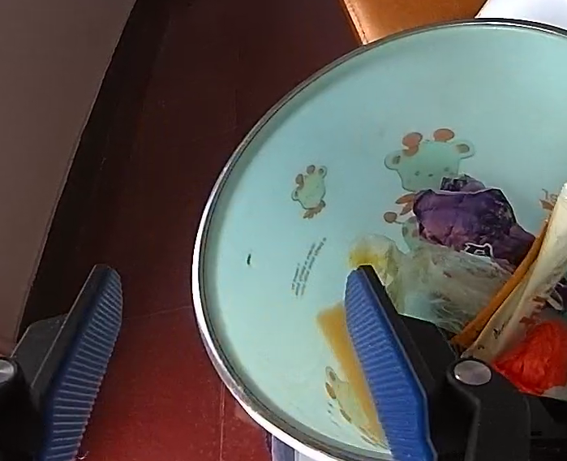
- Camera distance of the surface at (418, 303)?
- The surface at (418, 303) sits 13.7 in from the camera.
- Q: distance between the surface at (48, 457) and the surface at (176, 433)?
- From the surface at (48, 457) to the surface at (176, 433) it is 34.6 in.
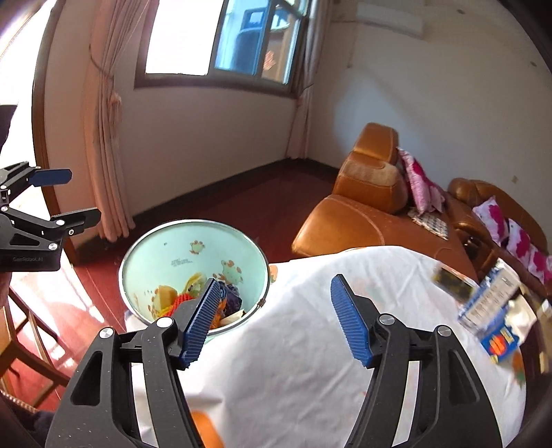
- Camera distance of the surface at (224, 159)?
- The surface at (224, 159) sits 64.4 in from the camera.
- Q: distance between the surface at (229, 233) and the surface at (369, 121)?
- From the surface at (229, 233) to the surface at (369, 121) it is 97.4 in.
